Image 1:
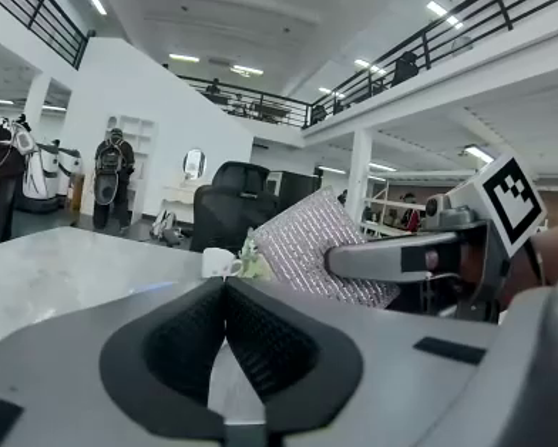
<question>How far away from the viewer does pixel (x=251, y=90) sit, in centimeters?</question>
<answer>487</answer>
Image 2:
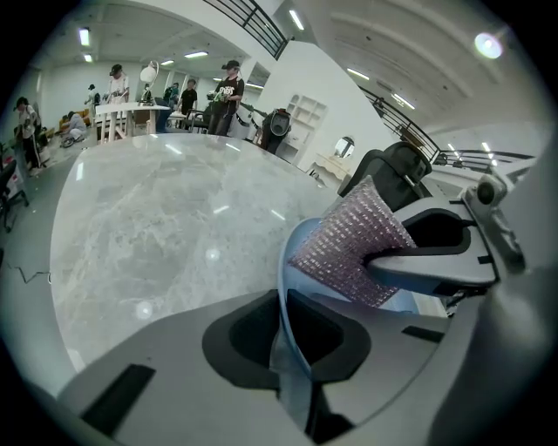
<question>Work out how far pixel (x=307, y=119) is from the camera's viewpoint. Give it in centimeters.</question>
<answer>270</answer>
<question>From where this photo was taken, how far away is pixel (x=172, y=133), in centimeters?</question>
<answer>31</answer>
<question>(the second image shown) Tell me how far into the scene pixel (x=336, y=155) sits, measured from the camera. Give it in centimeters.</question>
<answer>282</answer>
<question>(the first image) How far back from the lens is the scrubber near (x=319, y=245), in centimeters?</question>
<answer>19</answer>
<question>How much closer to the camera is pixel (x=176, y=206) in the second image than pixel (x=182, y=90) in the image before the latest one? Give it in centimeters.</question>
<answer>306</answer>
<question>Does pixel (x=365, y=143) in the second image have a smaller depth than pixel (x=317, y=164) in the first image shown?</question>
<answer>yes</answer>
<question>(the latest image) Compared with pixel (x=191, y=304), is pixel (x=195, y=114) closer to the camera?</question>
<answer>no</answer>
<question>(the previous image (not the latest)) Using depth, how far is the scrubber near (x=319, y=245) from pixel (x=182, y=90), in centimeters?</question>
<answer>428</answer>
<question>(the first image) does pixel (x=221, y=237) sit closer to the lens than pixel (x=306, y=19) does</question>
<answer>yes</answer>
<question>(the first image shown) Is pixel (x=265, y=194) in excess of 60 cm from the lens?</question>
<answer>yes</answer>
